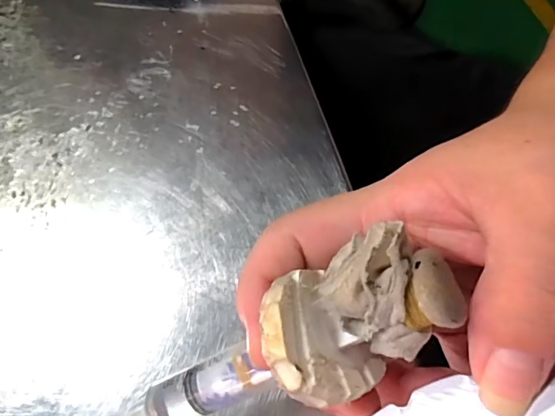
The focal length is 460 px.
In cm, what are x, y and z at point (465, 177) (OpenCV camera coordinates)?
(5.5, -0.9, 13.3)

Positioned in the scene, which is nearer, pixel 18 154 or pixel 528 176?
pixel 528 176

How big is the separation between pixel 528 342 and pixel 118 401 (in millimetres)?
179

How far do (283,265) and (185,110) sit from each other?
6.52 inches

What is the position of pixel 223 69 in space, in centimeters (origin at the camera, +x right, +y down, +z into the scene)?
(-3.4, -8.8, 28.2)

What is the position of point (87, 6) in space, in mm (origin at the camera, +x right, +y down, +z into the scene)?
(-129, -137, 303)

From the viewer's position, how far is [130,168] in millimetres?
259

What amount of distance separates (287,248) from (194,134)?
0.486 ft

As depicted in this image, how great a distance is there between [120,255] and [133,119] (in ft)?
0.272

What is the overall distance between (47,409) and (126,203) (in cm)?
10.4

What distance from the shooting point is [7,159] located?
0.259 metres

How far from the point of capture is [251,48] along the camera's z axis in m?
0.288

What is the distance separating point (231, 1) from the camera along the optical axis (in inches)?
12.35

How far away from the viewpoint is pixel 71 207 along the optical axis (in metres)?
0.250

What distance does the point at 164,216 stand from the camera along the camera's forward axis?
250mm

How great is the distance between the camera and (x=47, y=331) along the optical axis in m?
0.230

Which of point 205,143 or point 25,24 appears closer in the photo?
point 205,143

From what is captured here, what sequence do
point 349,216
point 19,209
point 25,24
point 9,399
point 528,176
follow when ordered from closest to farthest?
point 528,176 → point 349,216 → point 9,399 → point 19,209 → point 25,24

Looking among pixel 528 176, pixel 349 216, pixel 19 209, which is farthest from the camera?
pixel 19 209

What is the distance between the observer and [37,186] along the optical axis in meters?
0.253

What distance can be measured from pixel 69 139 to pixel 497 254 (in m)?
0.235

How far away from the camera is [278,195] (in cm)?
25.2

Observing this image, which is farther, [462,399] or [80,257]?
[80,257]
